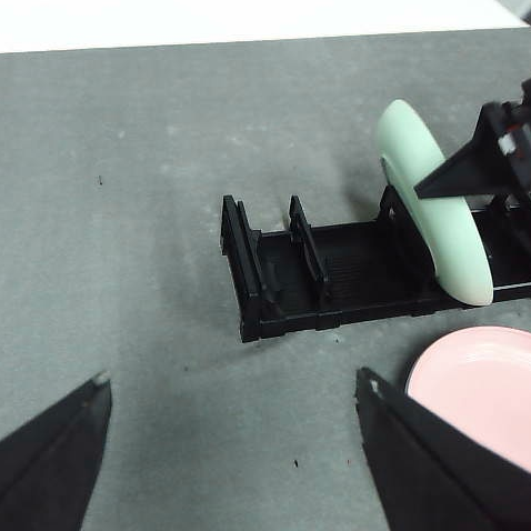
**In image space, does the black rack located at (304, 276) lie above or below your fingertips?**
In the picture, the black rack located at (304, 276) is above the fingertips.

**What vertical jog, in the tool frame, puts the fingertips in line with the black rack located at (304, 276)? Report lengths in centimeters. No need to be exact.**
Move 12 cm down.

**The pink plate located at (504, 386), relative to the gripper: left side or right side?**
My answer: right.

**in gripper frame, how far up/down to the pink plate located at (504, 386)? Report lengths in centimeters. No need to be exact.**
The gripper should go 19 cm down.

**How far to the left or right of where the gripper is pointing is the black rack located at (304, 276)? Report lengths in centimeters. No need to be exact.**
Just about 7 cm right.

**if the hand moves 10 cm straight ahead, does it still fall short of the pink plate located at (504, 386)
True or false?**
True

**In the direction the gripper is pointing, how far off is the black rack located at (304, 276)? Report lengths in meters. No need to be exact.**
Approx. 0.37 m.

